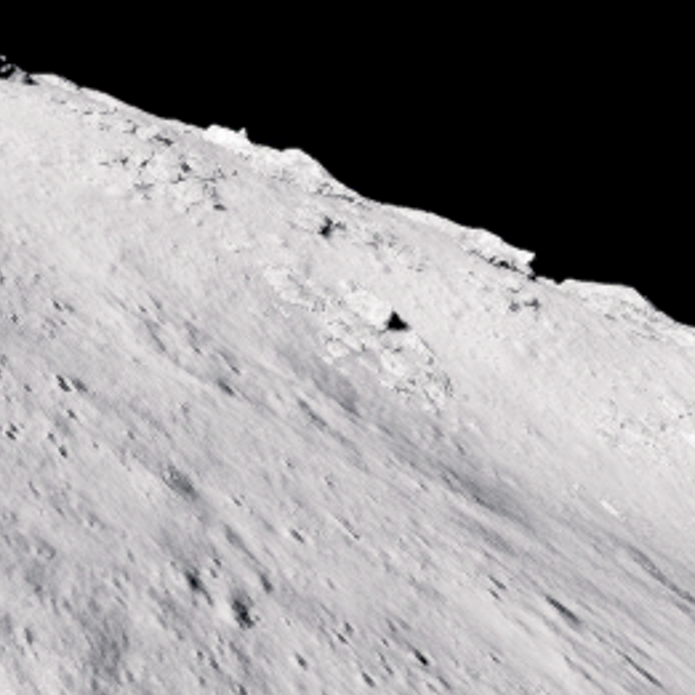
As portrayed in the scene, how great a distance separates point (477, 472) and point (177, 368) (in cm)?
1199

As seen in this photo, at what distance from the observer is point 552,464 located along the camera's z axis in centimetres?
3769

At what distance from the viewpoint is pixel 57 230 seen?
35.4m

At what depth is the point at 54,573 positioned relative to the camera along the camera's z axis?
14.6 meters

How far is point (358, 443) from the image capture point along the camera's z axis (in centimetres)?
2859

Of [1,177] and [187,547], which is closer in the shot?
[187,547]

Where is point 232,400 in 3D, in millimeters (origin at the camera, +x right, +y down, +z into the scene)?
(-3468, 1393, 26565)

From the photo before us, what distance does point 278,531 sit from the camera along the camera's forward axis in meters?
19.7

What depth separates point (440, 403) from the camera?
3763 centimetres

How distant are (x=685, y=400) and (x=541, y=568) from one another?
27.9 meters

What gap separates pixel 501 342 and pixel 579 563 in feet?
66.1

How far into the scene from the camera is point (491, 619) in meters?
20.7

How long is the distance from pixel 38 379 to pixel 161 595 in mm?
7624

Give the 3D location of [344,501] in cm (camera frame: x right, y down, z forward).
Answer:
(-8, 369, 2300)

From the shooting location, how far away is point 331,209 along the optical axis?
2068 inches

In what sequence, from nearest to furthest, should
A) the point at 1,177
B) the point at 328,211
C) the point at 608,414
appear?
1. the point at 1,177
2. the point at 608,414
3. the point at 328,211

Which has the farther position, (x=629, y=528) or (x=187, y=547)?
(x=629, y=528)

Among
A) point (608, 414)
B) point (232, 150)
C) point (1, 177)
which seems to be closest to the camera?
point (1, 177)

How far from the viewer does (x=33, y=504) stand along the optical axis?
15.9 m

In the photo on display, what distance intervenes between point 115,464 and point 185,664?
223 inches

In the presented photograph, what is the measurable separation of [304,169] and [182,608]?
5250 cm

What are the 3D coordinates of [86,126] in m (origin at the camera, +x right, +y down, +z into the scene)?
(-15.94, -13.57, 50.07)

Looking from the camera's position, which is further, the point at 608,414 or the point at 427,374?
the point at 608,414
